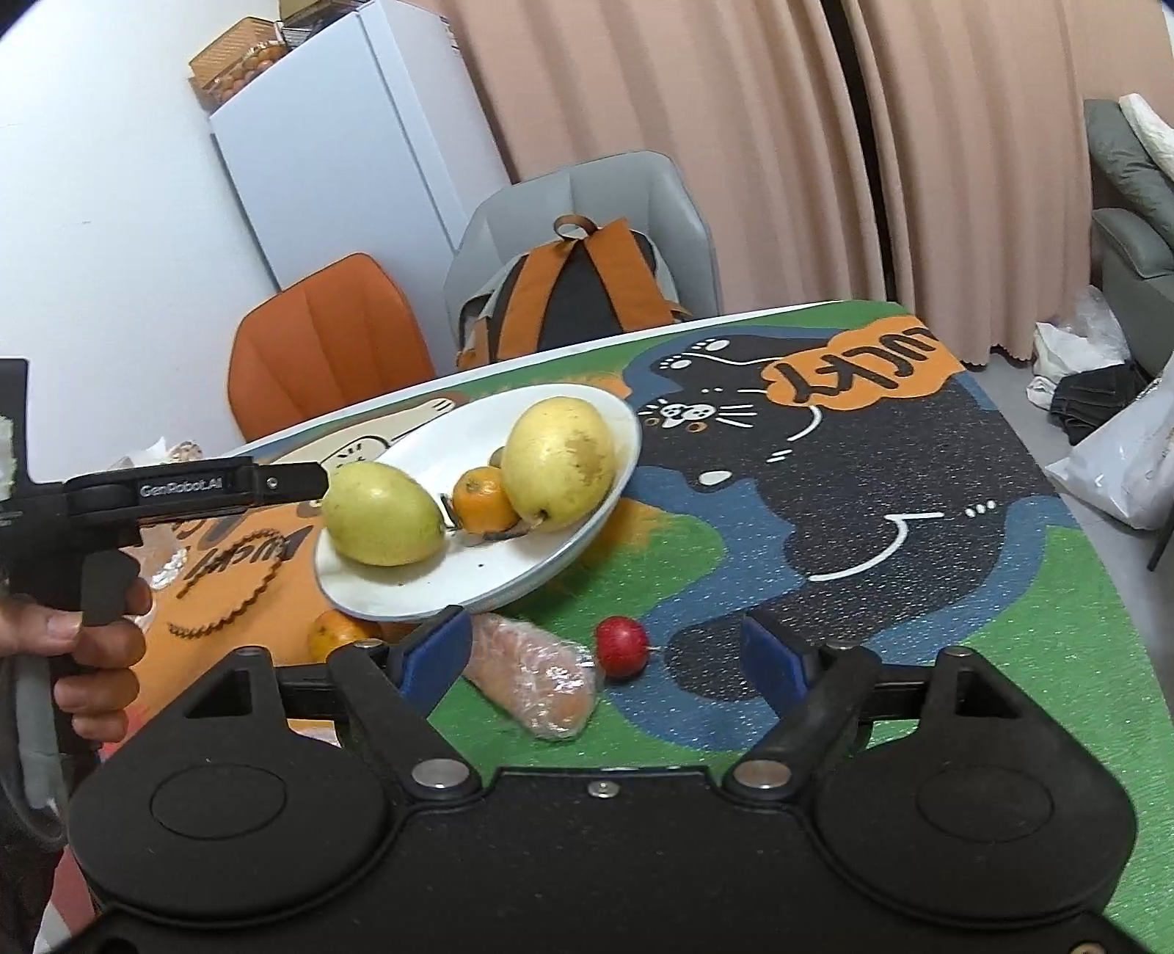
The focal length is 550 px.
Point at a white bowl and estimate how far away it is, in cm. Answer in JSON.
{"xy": [417, 588], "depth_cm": 29.3}
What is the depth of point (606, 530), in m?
0.30
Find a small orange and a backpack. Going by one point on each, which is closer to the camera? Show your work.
Small orange: at (483, 508), depth ~ 30.2 cm
Backpack: at (605, 282), depth ~ 73.6 cm
Depths: 30.2 < 73.6
Closer: small orange
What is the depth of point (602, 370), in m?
0.47
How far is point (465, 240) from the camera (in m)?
0.88
